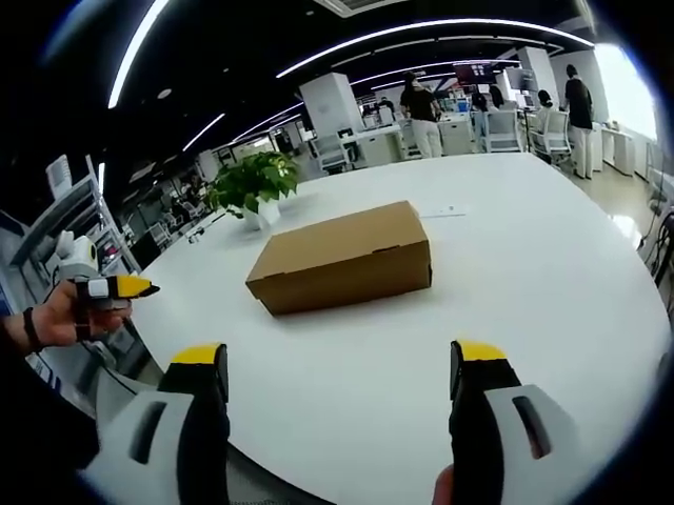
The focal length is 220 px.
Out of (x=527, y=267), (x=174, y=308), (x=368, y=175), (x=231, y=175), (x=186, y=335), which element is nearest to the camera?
(x=527, y=267)

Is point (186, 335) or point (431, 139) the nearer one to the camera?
point (186, 335)

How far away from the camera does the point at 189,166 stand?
519.6 centimetres

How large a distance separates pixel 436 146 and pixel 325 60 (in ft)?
11.71

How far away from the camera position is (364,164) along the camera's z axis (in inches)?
135.22

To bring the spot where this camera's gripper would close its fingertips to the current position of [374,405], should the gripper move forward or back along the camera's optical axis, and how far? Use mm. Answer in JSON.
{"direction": "forward", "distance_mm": 79}

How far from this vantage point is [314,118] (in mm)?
5013

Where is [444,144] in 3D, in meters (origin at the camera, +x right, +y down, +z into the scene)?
(1.388, -1.354, 2.416)

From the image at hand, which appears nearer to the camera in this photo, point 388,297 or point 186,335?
point 388,297

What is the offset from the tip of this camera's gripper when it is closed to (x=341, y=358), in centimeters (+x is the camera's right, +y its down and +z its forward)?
(-0.6, 9.5, 15.1)

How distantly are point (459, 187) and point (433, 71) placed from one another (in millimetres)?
6129

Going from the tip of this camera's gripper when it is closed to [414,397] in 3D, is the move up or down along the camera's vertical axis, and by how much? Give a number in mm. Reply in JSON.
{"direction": "down", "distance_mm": 112}

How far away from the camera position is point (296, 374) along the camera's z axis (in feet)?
0.91

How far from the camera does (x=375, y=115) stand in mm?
4794

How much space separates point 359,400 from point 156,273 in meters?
1.33

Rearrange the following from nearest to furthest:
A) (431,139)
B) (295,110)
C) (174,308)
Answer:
(174,308) → (431,139) → (295,110)

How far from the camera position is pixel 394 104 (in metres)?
4.89

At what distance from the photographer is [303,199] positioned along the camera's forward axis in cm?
98.2

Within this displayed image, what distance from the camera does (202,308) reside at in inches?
19.60

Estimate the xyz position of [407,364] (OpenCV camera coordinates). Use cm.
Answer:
(8.5, 14.3, 23.9)

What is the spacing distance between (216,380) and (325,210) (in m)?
0.72

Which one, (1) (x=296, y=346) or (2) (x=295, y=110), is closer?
(1) (x=296, y=346)

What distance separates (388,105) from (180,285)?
5521 millimetres

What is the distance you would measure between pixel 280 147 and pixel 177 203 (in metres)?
3.36

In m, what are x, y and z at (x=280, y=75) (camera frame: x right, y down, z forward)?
(-1.150, -3.493, 3.343)

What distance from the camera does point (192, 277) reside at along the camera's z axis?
2.323 ft

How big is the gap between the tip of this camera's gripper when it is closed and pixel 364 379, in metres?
0.16
